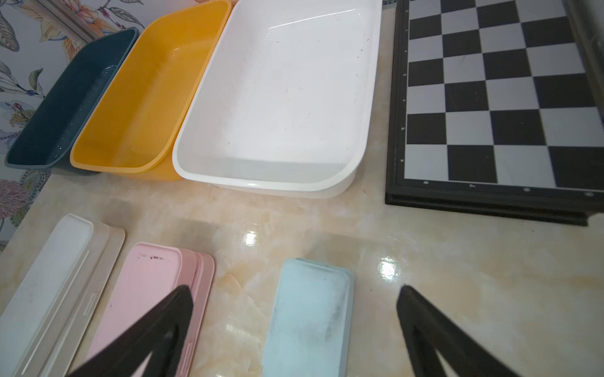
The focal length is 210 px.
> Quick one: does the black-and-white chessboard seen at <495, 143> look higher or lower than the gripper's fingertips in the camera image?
higher
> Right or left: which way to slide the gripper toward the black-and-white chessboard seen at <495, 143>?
right
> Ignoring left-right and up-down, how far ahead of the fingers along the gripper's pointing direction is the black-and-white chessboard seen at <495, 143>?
5.0 in
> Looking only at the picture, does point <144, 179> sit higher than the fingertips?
yes
